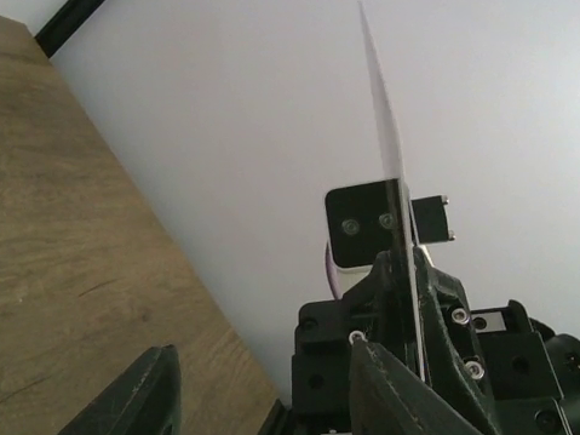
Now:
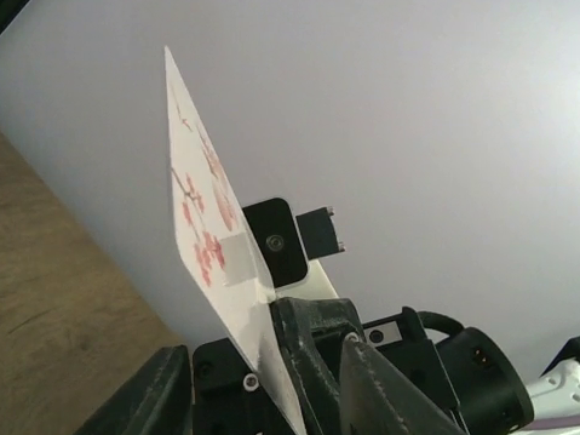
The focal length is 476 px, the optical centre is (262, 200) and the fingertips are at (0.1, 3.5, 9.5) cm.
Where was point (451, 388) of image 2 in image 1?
[555, 381]
